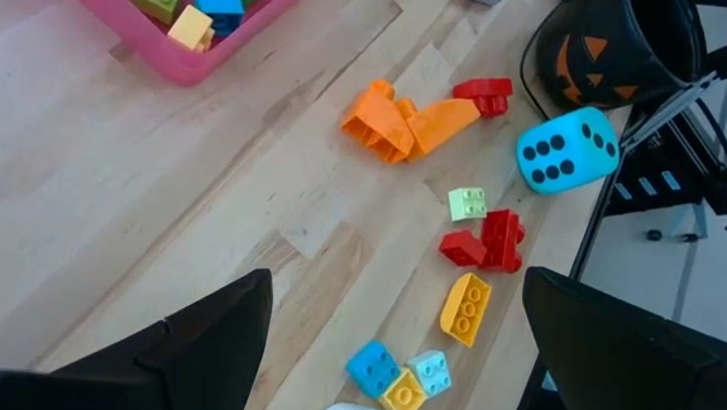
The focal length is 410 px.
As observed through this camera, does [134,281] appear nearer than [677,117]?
Yes

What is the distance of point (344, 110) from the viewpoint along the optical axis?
39.0 cm

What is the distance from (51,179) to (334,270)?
0.213 m

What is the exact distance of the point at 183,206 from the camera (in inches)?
11.99

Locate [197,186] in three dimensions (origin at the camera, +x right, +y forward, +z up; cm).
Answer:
(-12.6, 31.2, 1.4)

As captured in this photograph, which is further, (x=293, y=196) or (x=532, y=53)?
(x=532, y=53)

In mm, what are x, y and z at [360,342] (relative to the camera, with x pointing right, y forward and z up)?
(-2, 352, -119)

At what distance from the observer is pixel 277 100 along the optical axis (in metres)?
0.359

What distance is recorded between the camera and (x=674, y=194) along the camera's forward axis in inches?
29.14

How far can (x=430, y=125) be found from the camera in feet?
1.306

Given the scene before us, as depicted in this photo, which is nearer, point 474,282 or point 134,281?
point 134,281

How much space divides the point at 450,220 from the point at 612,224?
2.012 m

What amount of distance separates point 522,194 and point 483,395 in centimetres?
23.2

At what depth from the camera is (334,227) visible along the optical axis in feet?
1.187

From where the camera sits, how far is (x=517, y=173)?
49.2cm

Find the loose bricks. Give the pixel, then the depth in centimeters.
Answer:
(469, 306), 39.4 centimeters

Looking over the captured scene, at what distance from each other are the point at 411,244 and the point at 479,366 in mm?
144

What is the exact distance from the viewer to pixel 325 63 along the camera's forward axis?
39.0cm
